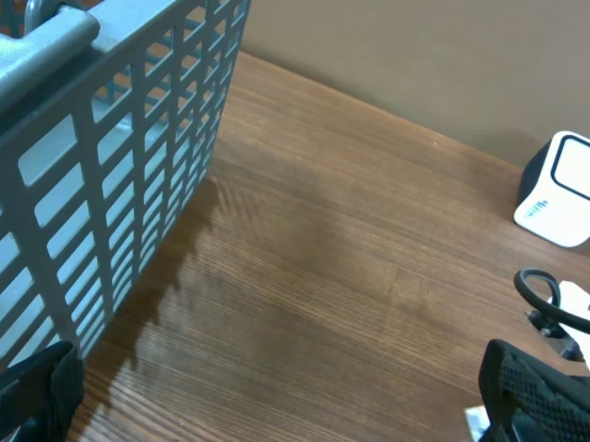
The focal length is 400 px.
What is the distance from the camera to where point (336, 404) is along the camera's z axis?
33.0cm

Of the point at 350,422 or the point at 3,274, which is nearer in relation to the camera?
the point at 3,274

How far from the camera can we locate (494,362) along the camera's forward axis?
9.0 cm

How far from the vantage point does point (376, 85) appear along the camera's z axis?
0.617m

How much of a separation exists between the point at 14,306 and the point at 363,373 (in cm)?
28.6

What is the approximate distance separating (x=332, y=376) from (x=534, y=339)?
230mm

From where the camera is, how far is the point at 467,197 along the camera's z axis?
0.538 metres

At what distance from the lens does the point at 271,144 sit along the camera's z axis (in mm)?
510

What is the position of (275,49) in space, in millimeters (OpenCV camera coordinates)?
(-31, -271, 629)

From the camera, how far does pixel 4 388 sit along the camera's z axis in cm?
6.9

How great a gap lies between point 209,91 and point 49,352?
0.757ft

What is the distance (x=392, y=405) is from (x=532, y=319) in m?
0.136

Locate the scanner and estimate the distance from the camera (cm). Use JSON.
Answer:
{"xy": [568, 186], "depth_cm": 49.4}

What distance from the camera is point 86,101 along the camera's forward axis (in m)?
0.130

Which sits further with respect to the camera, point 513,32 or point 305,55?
point 305,55

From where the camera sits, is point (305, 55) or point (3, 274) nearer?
point (3, 274)

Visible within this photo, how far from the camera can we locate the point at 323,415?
0.323 meters

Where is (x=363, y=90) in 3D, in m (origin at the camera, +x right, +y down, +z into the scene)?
(0.107, -0.206, 0.630)
